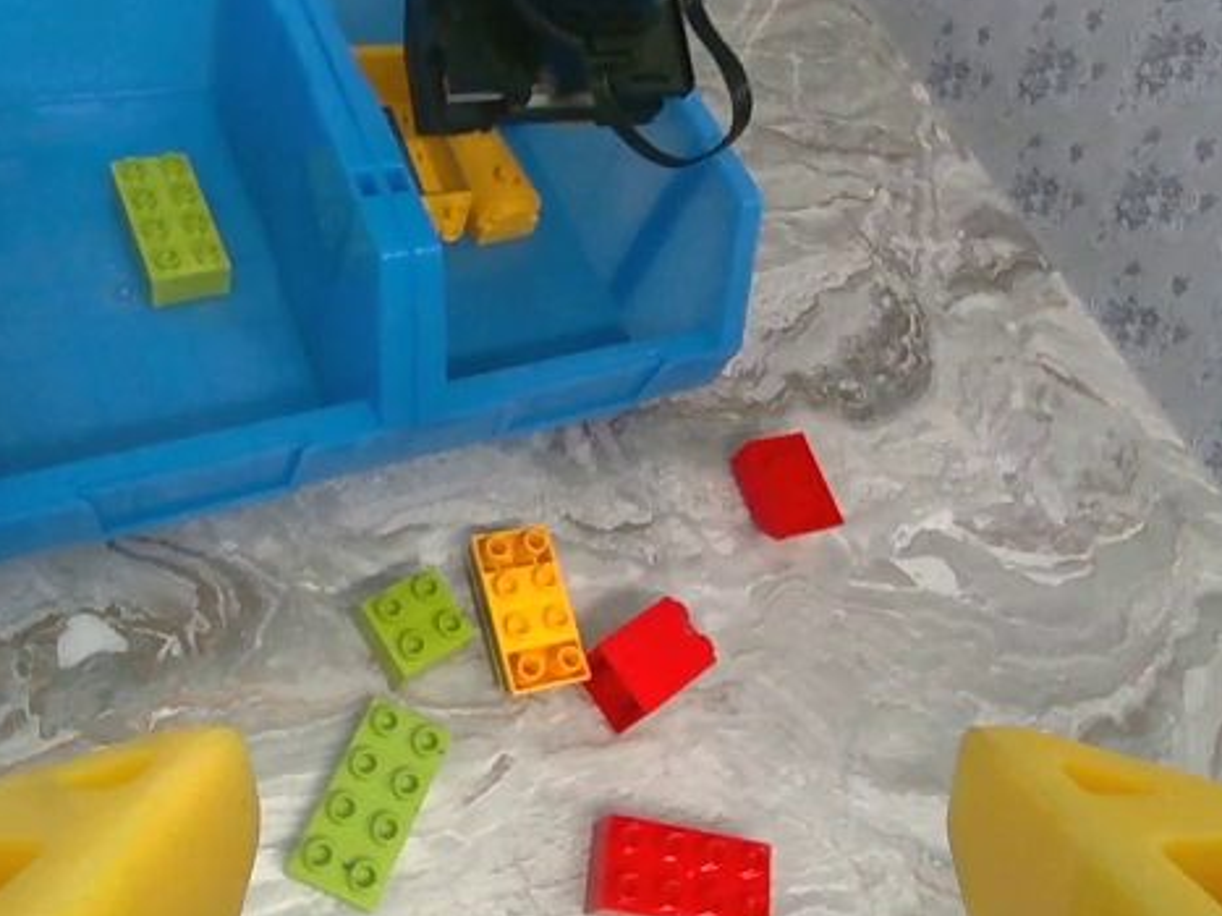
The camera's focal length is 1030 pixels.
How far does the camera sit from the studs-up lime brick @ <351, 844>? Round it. approximately 0.34 meters
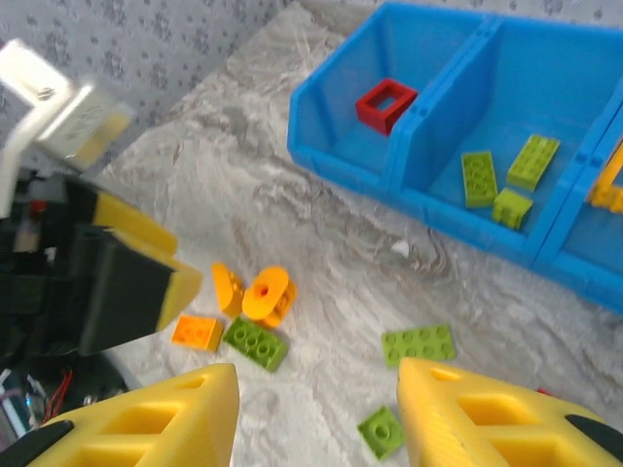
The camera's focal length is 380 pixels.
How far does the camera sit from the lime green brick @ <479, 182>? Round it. approximately 0.41 meters
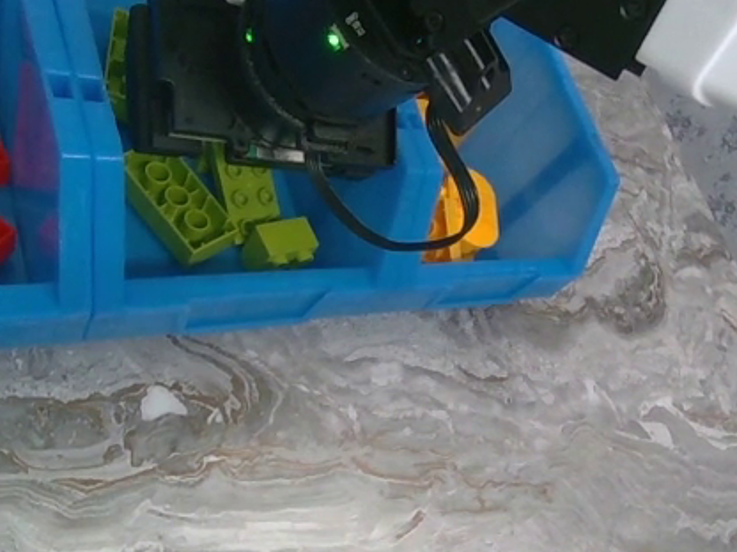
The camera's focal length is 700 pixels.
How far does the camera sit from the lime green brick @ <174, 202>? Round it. approximately 0.37 meters
